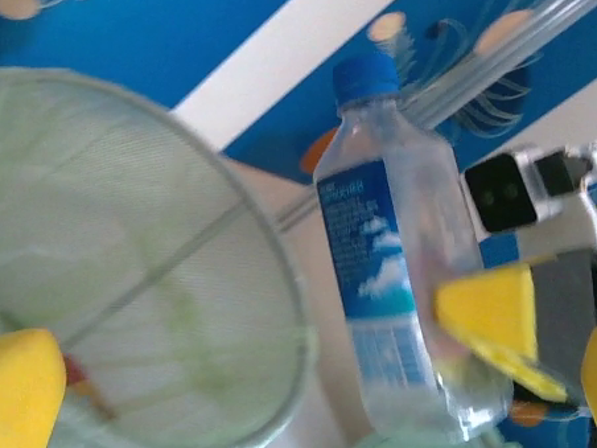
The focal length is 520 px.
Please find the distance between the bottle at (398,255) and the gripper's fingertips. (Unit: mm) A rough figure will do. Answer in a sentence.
The gap is 117 mm.
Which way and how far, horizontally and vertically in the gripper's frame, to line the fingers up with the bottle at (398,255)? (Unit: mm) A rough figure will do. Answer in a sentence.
Shift 32 mm to the right and 51 mm down.
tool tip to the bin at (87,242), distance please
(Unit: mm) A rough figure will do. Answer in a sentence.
Distance is 417 mm.
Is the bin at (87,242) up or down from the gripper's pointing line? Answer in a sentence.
For pointing at the bin at (87,242), the required vertical shift in the gripper's own frame is down.
